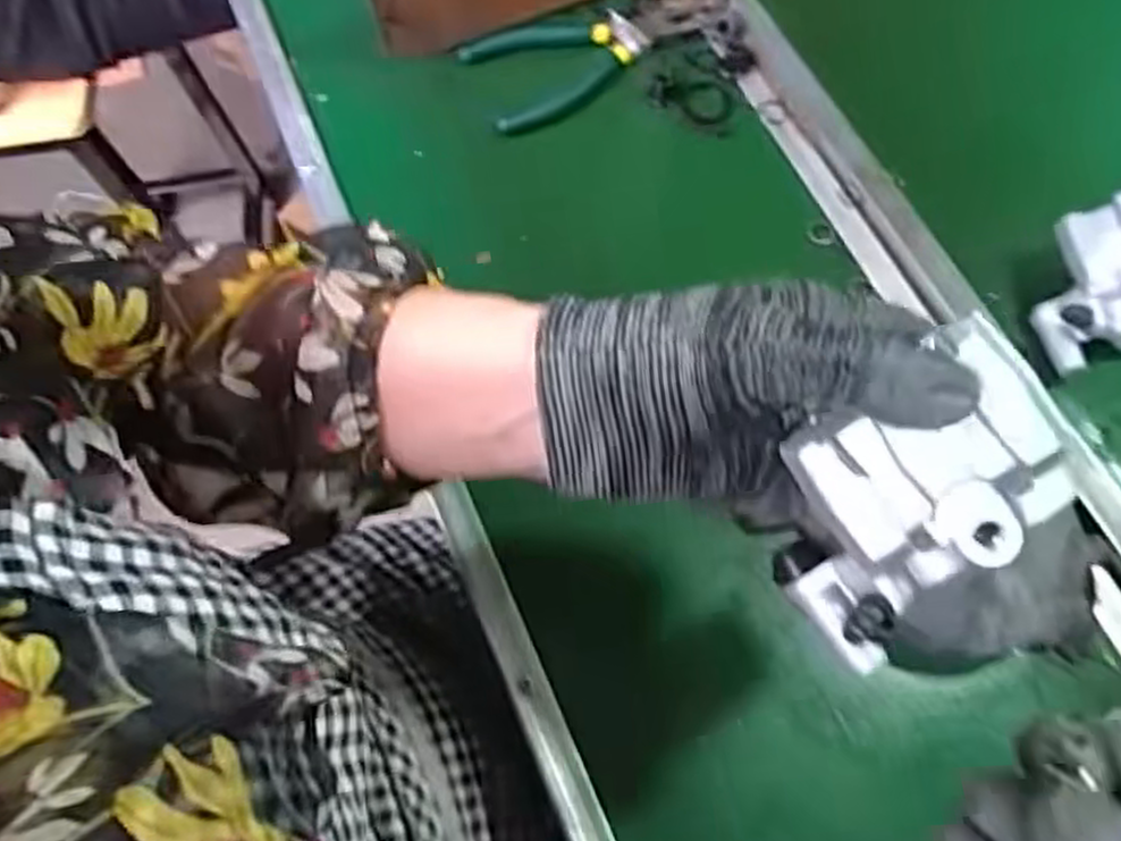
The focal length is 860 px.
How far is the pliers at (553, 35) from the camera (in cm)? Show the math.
Edges: (463, 65), (620, 13)
Real size across the view ≈ 10.3 cm
Apparent size = √((620 − 463)² + (65 − 13)²) = 165 px
Depth = focal length × real size ÷ apparent size = 860 × 10.3 ÷ 165 = 53.7 cm
